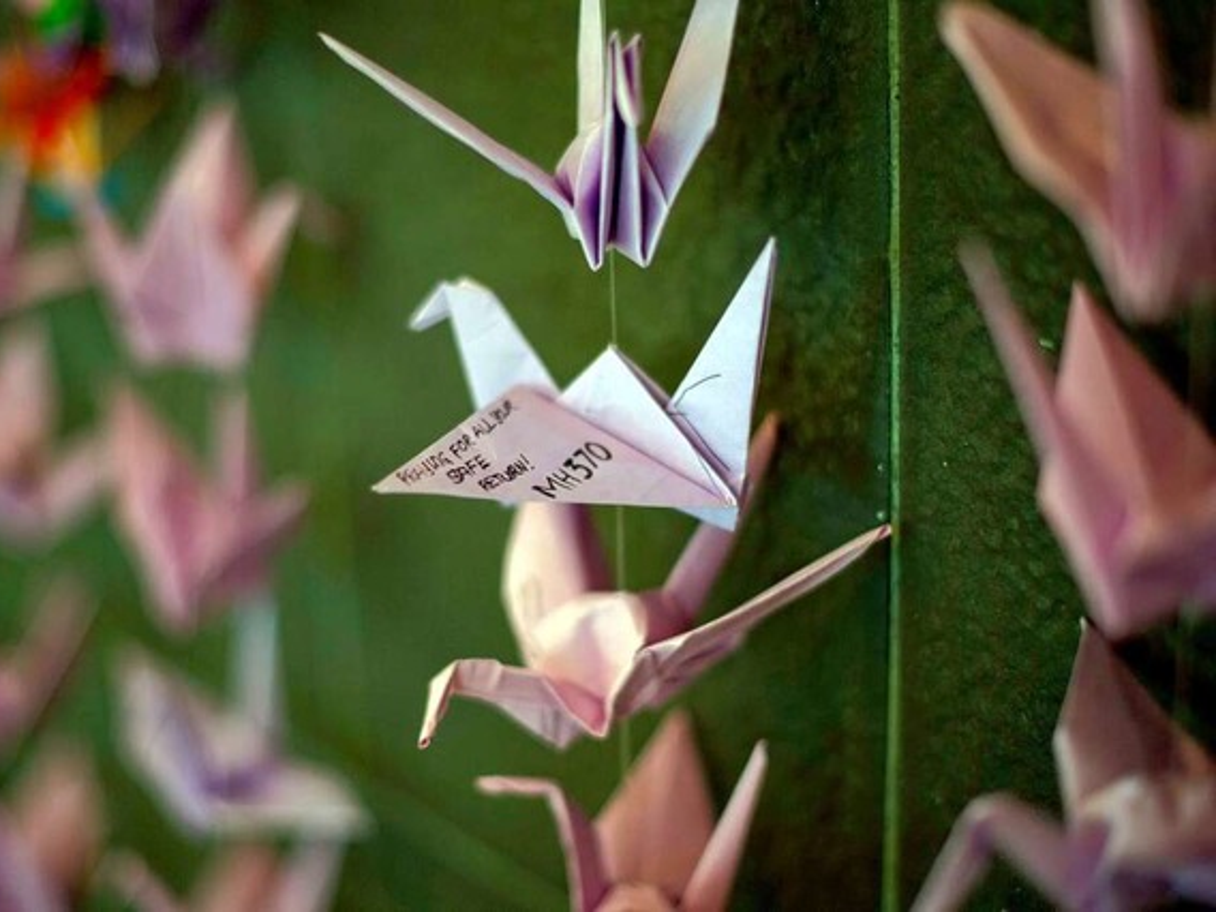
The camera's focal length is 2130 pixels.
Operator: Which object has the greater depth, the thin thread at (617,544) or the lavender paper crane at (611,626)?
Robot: thin thread
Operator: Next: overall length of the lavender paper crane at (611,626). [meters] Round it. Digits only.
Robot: 0.10
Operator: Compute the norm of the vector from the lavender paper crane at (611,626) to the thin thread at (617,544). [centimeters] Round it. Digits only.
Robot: 7
